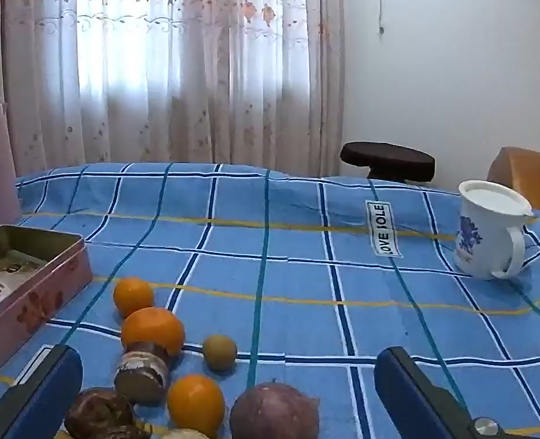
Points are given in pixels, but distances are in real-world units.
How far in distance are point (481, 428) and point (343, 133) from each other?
8.853ft

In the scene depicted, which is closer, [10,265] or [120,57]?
[10,265]

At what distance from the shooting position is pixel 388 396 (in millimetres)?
95

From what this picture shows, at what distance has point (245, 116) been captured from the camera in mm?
1791

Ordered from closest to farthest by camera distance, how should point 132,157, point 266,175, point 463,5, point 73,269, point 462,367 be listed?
point 462,367, point 73,269, point 266,175, point 132,157, point 463,5

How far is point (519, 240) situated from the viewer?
32.1 centimetres

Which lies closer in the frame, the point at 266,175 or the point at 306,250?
the point at 306,250

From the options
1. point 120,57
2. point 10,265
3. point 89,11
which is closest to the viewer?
point 10,265

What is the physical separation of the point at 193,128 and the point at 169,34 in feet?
1.440

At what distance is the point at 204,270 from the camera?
1.188 ft

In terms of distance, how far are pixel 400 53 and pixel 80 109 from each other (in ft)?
6.984

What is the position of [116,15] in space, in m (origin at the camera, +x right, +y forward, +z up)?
(-0.556, 1.109, 0.799)

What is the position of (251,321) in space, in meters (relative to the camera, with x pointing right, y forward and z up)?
(-0.015, 0.292, -0.086)

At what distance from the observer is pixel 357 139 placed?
2.588m

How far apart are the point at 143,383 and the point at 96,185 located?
0.410 meters

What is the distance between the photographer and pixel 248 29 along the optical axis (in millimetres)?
1651

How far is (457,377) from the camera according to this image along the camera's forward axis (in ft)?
0.737

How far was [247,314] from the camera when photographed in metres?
0.300

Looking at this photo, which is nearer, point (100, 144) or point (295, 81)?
point (100, 144)

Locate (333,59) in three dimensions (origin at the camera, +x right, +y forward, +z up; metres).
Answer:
(0.465, 2.288, 1.115)

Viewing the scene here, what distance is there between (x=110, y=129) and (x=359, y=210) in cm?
114.6

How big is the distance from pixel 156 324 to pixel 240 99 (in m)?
1.634

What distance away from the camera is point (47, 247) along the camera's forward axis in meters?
0.343
